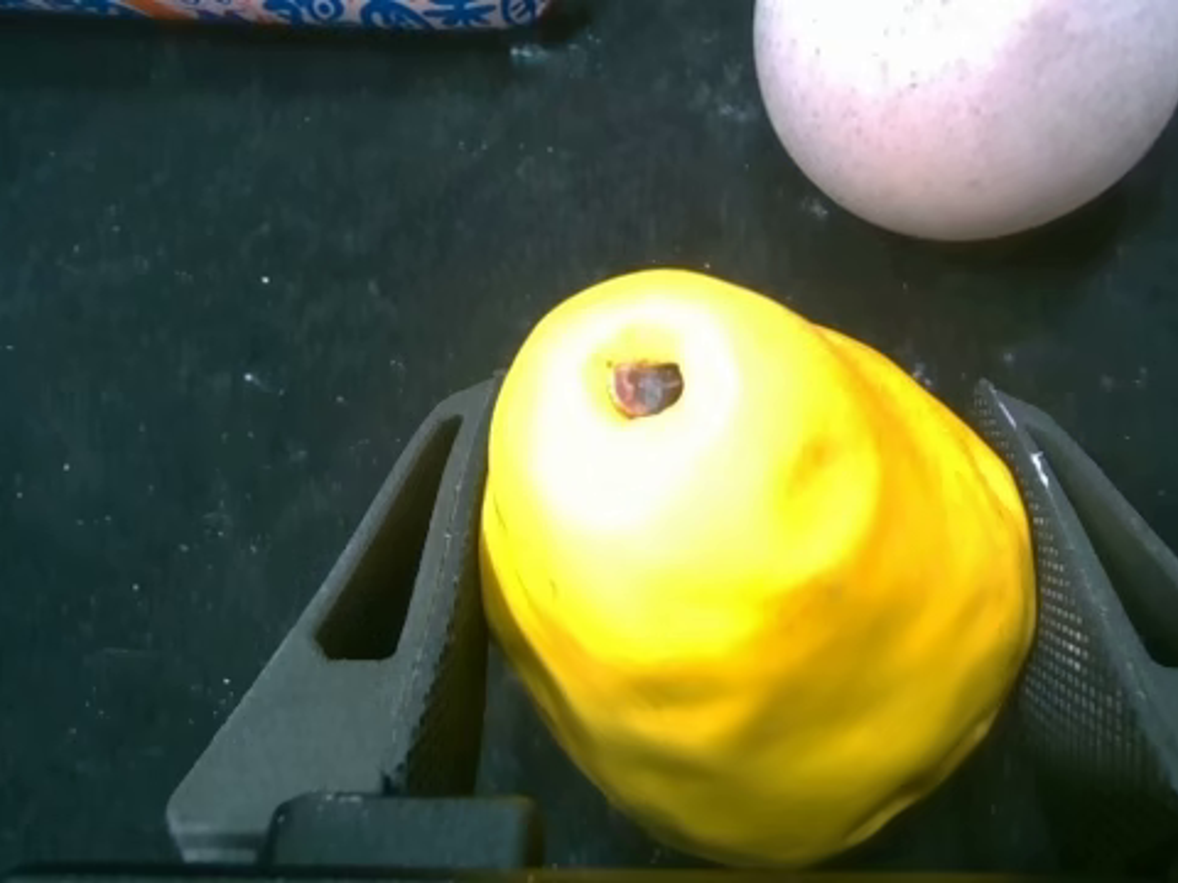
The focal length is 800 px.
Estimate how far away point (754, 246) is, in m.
0.147
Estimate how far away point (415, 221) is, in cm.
15.0
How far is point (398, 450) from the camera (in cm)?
14.1
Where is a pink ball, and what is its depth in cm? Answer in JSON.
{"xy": [977, 99], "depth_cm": 11.0}
